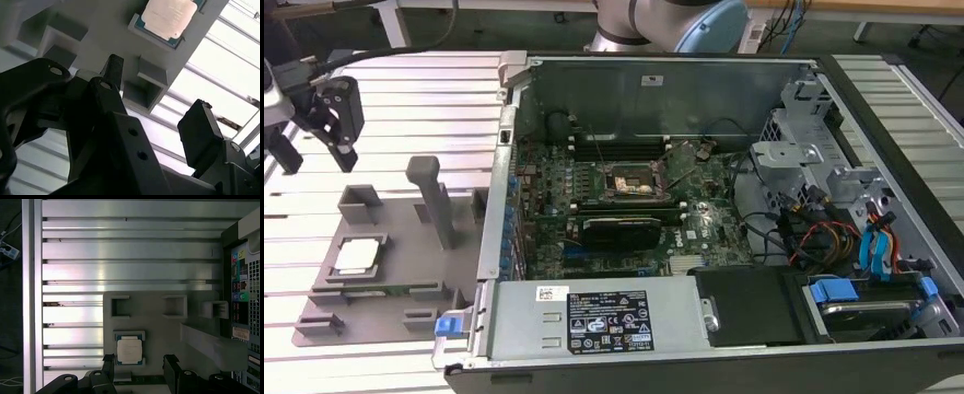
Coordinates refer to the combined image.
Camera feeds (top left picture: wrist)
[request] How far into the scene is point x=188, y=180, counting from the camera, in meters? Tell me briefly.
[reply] Around 0.087 metres.
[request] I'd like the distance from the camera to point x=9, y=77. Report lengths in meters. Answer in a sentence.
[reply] It's about 0.091 metres away.
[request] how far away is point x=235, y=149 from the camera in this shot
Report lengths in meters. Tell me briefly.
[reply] 0.117 metres, roughly.
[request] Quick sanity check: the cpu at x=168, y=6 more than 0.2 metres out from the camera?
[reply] yes
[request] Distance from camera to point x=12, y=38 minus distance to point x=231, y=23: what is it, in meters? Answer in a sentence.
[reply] My estimate is -0.122 metres.
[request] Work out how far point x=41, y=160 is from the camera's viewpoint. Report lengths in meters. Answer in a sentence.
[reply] It's roughly 0.377 metres from the lens.
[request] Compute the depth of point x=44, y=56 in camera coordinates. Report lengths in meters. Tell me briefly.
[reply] About 0.260 metres from the camera.
